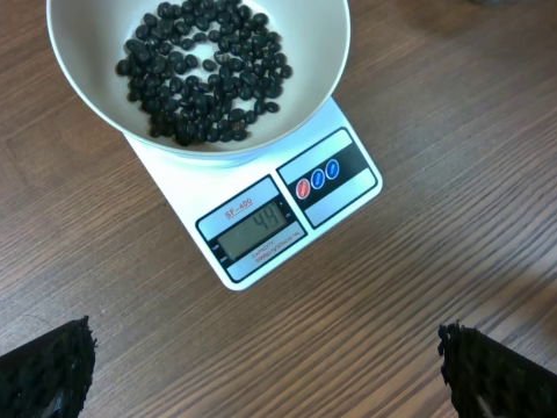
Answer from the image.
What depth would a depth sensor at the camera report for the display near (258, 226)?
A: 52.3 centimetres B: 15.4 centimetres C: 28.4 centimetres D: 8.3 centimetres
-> C
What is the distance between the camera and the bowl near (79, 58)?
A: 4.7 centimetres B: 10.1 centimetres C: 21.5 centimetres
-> C
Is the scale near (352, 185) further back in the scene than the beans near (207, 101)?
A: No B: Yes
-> B
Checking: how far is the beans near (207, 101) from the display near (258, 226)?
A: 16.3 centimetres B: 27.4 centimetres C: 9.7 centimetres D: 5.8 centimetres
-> C
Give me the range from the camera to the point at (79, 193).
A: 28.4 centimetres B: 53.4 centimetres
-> A
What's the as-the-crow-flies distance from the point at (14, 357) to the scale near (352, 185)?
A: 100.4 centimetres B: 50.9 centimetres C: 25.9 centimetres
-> C
